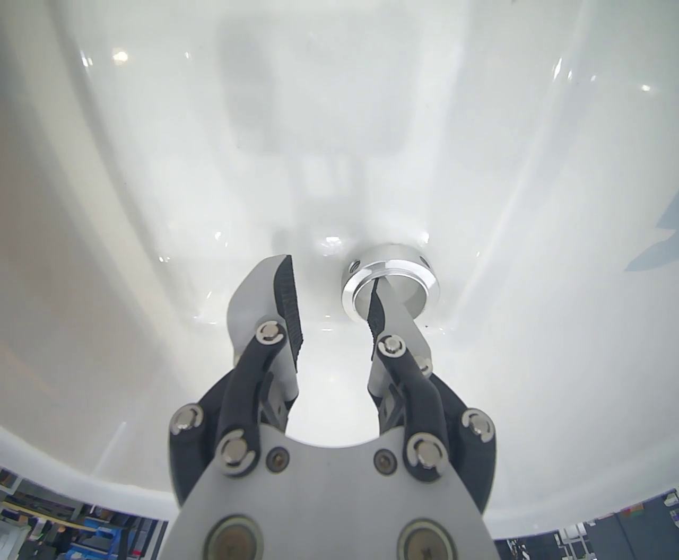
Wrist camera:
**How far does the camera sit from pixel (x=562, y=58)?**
7.6 cm

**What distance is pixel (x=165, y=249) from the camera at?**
13.0 cm

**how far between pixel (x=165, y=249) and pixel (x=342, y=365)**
13.7 cm

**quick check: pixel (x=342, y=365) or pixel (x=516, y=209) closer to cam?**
pixel (x=516, y=209)

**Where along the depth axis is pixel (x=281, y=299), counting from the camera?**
10.3 cm

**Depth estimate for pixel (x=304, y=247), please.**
12.7 cm

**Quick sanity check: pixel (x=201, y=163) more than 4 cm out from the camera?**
yes

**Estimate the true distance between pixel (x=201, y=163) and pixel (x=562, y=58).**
13.9 cm

